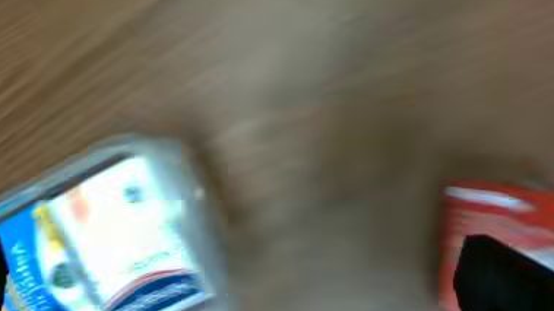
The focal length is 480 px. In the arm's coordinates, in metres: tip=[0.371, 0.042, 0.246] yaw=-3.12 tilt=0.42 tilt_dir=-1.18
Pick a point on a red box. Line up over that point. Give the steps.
Red box: at (535, 213)
Where the gripper would land: (280, 121)
Offset right in the picture ~ 0.158 m
Offset up in the picture ~ -0.051 m
Picture right, in the arm's axes = (cos(yaw), sin(yaw)) = (cos(-3.12), sin(-3.12)) = (-1.000, -0.022)
Picture up, in the arm's axes = (-sin(yaw), cos(yaw)) = (0.022, -1.000)
Move = offset right * picture right + offset up * picture up = 0.158 * (-1.000, -0.022) + (-0.051) * (0.022, -1.000) = (-0.159, 0.048) m
New position = tip + move = (0.371, 0.042) + (-0.159, 0.048) = (0.212, 0.090) m
Distance to move = sqrt((-0.159)**2 + 0.048**2) = 0.166 m
Already lined up (within 0.02 m)? 0.166 >= 0.02, so no
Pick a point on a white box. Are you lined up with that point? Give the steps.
White box: at (119, 235)
Where the gripper would land: (280, 121)
Offset right in the picture ~ -0.110 m
Offset up in the picture ~ -0.079 m
Picture right, in the arm's axes = (cos(yaw), sin(yaw)) = (cos(-3.12), sin(-3.12)) = (-1.000, -0.022)
Picture up, in the arm's axes = (-sin(yaw), cos(yaw)) = (0.022, -1.000)
Move = offset right * picture right + offset up * picture up = -0.110 * (-1.000, -0.022) + (-0.079) * (0.022, -1.000) = (0.108, 0.081) m
New position = tip + move = (0.371, 0.042) + (0.108, 0.081) = (0.479, 0.123) m
Distance to move = sqrt(0.108**2 + 0.081**2) = 0.135 m
Lined up (within 0.02 m)? 0.135 >= 0.02, so no
